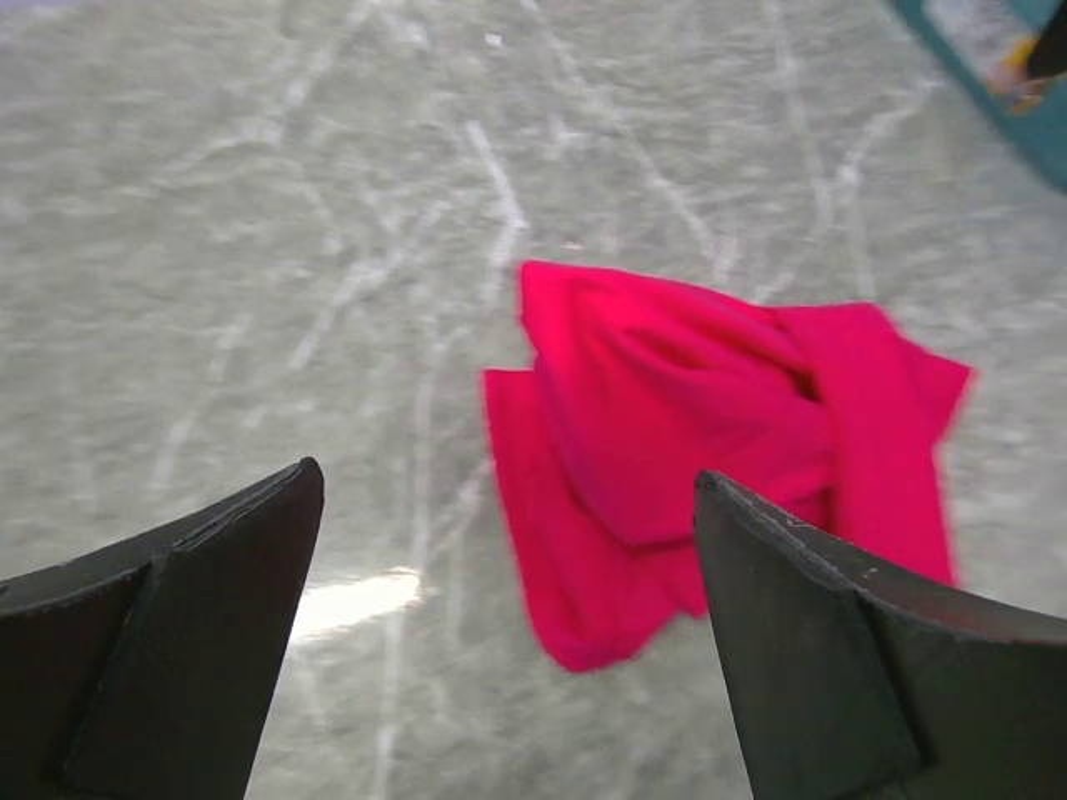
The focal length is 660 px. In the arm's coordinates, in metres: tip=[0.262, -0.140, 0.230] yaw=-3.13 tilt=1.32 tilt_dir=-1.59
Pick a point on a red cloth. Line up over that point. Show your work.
Red cloth: pixel (661, 382)
Spot straight below the gripper: (469, 609)
Error right in the image ~ 0.078 m
Error up in the image ~ 0.087 m
Image right, in the arm's axes = (cos(yaw), sin(yaw)) = (cos(-3.13), sin(-3.13)) = (-1.000, -0.012)
Image up, in the arm's axes = (-sin(yaw), cos(yaw)) = (0.012, -1.000)
Move = error right * image right + error up * image up = 0.078 * (-1.000, -0.012) + 0.087 * (0.012, -1.000) = (-0.077, -0.088) m
Target = tip + move = (0.262, -0.140) + (-0.077, -0.088) = (0.185, -0.228) m
Distance to move = sqrt((-0.077)**2 + (-0.088)**2) = 0.117 m
Lined up before the move (within 0.02 m)? 0.117 >= 0.02, so no
